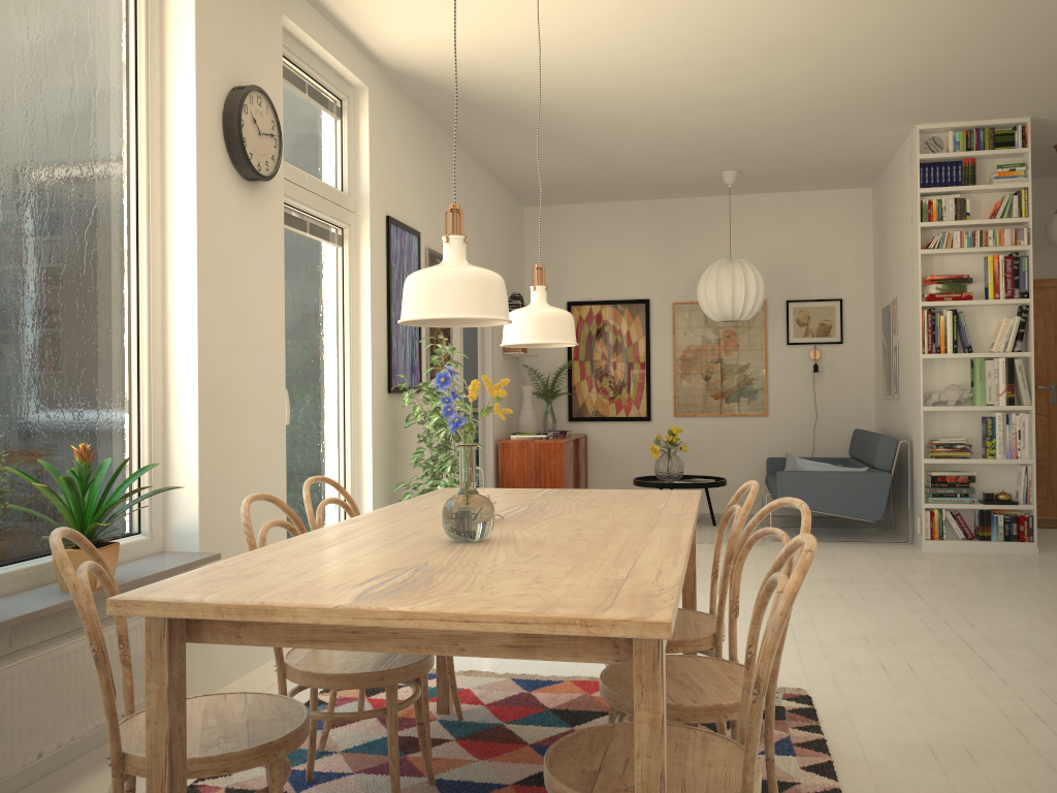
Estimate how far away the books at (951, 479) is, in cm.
628.6
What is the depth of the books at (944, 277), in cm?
631.4
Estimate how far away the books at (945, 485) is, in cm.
628.8
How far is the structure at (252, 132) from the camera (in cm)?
364.3
